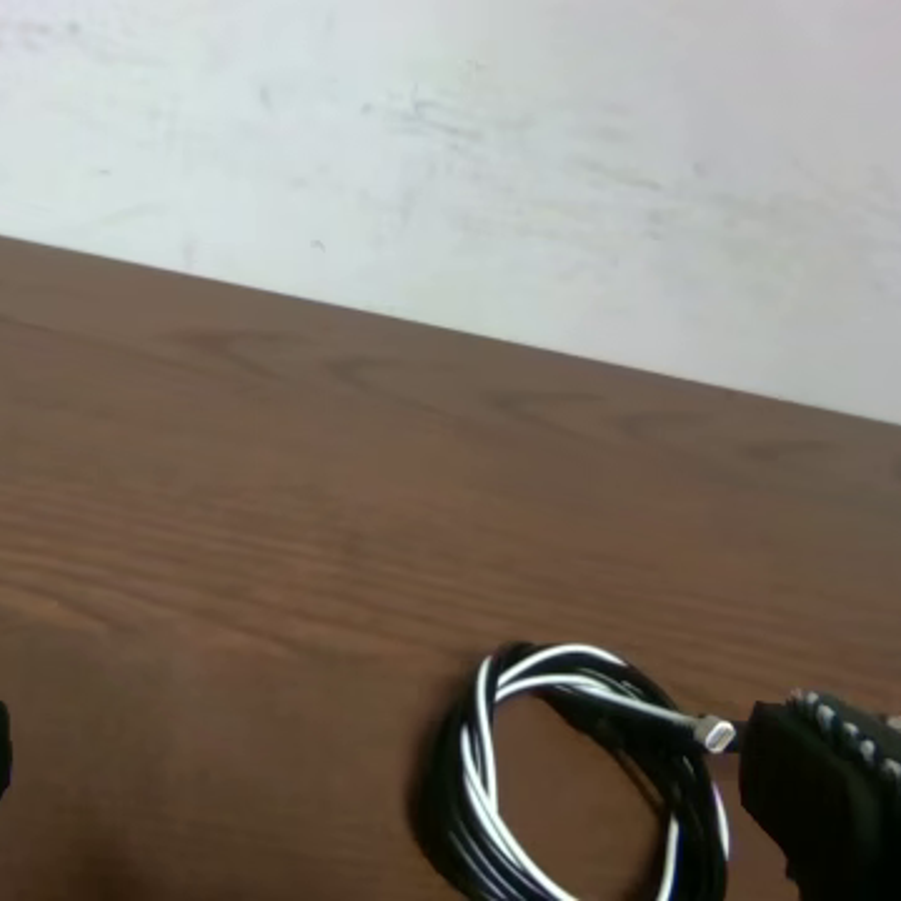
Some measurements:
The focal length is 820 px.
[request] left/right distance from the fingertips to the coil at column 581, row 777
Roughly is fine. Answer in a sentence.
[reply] Measured sideways from the fingers, the position of the coil at column 581, row 777 is 7 centimetres right.
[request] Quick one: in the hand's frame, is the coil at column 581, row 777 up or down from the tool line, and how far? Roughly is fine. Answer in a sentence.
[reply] For the arm to point straight at the coil at column 581, row 777, its up/down shift in the gripper's own frame is 17 centimetres down.
